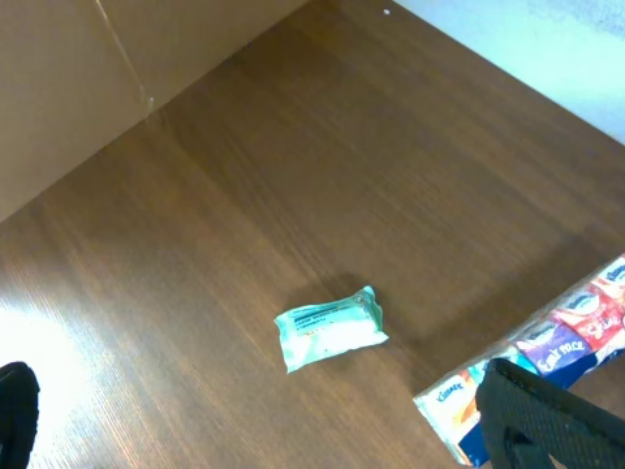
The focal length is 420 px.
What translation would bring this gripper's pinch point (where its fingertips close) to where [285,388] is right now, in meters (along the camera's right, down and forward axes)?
(-0.021, 0.138, 0.375)

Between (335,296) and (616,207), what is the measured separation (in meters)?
0.36

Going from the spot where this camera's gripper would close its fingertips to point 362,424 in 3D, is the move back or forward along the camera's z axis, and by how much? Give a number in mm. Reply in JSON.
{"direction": "forward", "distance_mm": 360}

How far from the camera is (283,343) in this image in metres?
0.46

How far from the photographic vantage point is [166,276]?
0.52 metres

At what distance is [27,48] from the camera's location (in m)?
0.44

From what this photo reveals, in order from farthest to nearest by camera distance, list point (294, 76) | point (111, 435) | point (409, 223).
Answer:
point (294, 76), point (409, 223), point (111, 435)

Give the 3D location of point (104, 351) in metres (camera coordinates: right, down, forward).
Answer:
(-0.251, 0.141, 0.488)

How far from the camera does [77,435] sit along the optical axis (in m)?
0.45

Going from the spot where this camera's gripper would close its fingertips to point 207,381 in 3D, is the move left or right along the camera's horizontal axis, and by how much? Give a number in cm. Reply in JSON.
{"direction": "left", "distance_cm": 11.1}

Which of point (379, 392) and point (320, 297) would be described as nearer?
point (379, 392)

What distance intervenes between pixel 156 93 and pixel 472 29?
0.47 meters

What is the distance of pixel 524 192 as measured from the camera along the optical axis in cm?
56.1

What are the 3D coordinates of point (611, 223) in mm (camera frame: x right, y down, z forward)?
(359, -13, 541)

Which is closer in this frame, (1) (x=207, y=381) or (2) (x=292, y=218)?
(1) (x=207, y=381)

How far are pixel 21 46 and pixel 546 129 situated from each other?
0.66 meters

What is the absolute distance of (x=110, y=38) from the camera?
50.4cm

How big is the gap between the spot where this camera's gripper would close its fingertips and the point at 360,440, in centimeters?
40.3

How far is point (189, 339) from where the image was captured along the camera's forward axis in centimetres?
49.2

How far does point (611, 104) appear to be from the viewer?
56.2 cm

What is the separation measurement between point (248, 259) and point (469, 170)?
0.31 metres

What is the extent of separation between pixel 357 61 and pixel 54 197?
493 mm

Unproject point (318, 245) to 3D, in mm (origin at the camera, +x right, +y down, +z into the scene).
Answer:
(6, 14, 537)

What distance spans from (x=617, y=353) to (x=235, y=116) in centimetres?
53.6

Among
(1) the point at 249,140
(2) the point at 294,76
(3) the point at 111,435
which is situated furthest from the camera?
(2) the point at 294,76

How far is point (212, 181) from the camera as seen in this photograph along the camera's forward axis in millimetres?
577

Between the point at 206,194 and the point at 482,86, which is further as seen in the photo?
the point at 482,86
